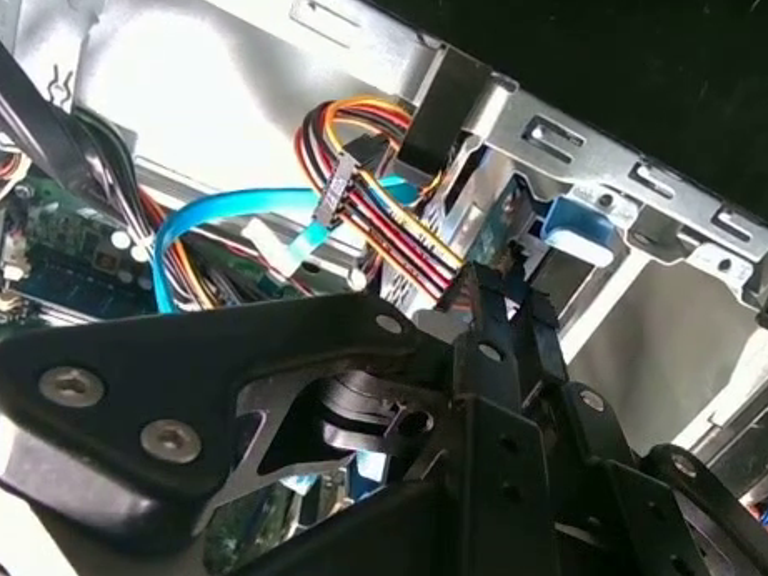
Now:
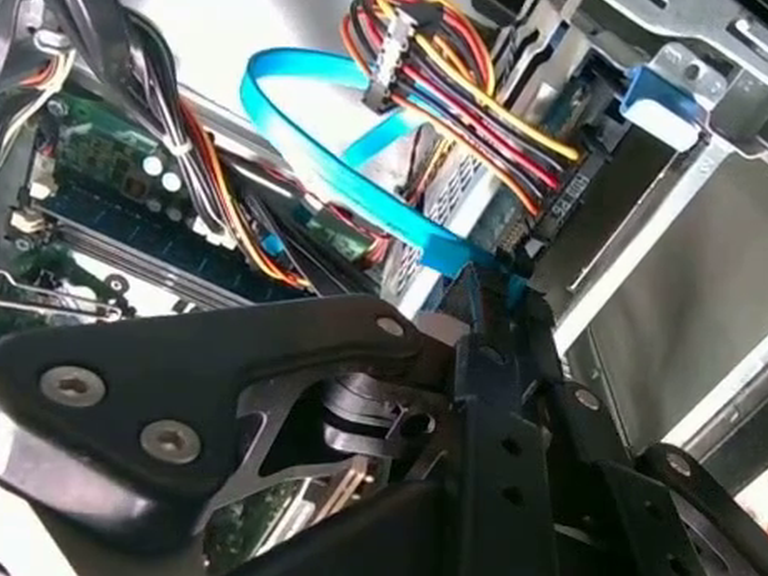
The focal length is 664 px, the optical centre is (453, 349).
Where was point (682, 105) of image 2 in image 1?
[599, 226]
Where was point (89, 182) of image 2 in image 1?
[61, 257]
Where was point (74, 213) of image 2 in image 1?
[48, 293]
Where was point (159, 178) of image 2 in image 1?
[127, 251]
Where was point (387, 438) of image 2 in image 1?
on the gripper
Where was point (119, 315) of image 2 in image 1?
hidden
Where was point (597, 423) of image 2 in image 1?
on the gripper
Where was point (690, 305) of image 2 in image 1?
[640, 355]
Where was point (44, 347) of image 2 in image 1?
on the gripper
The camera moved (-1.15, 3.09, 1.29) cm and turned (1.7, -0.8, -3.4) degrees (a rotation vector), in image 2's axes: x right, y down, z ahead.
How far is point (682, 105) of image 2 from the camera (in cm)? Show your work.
In image 1: (599, 226)
Lens distortion: small
Corrected for the turn = (599, 226) rotated by (-1.7, 0.8, 3.4) degrees = (614, 255)
Disparity in y = 255 - 105 = 150 px
Pixels from centre = 255 - 349 = -94 px
Depth = (focal length × move down - pixels from centre × move ahead) / disparity = (664 × 3.09 - (-94) × 1.29) / 150 = (2051.76 - (-121.26)) / 150 = 2173.02 / 150 = 14.5 cm
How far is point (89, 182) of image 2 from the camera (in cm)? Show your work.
In image 1: (61, 257)
Lens distortion: small
Corrected for the turn = (61, 257) rotated by (-1.7, 0.8, 3.4) degrees = (80, 255)
Disparity in y = 255 - 182 = 73 px
Pixels from centre = 255 - 349 = -94 px
Depth = (focal length × move down - pixels from centre × move ahead) / disparity = (664 × 3.09 - (-94) × 1.29) / 73 = (2051.76 - (-121.26)) / 73 = 2173.02 / 73 = 29.8 cm
